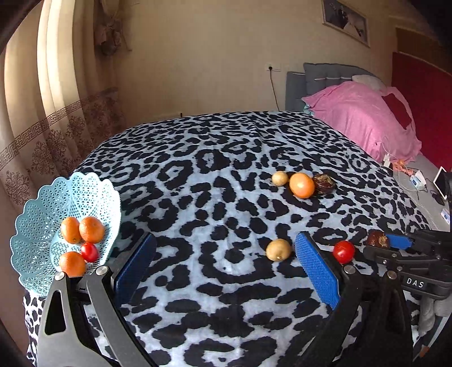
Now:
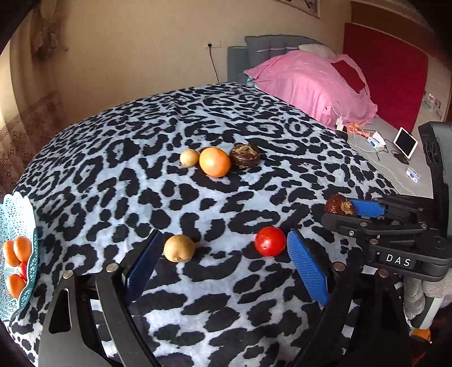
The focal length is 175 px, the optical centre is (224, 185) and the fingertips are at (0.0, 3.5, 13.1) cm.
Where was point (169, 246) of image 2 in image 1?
[274, 247]
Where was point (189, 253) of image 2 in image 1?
[287, 255]
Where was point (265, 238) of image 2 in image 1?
[343, 248]
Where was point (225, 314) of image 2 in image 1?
[308, 304]
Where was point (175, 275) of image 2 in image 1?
[271, 271]
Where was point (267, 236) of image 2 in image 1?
[345, 247]
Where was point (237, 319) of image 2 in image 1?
[317, 307]
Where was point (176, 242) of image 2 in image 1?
[280, 245]
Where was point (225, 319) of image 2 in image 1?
[309, 307]
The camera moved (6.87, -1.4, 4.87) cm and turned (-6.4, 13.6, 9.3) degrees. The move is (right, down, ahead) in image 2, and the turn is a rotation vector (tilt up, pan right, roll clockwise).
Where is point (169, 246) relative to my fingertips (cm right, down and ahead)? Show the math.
Same point in image 1: (274, 247)
Lens distortion: too large to triangulate
Depth by eye ≈ 14.2 cm
Right of the camera ≈ -4.8 cm
Down from the camera ≈ 5.4 cm
From the fingertips = (right, down, depth) - fingertips = (-4.8, 5.4, 14.2) - (0.0, 3.5, 13.1) = (-4.8, 1.9, 1.1) cm
Is that point where the fingertips would close? no
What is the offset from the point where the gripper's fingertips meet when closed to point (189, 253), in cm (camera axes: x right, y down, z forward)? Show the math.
Same point in image 1: (287, 255)
Lens distortion: too large to triangulate
Depth by eye ≈ 14.6 cm
Right of the camera ≈ -3.1 cm
Down from the camera ≈ 6.2 cm
From the fingertips = (right, down, depth) - fingertips = (-3.1, 6.2, 14.6) - (0.0, 3.5, 13.1) = (-3.1, 2.7, 1.5) cm
Is that point where the fingertips would close? no
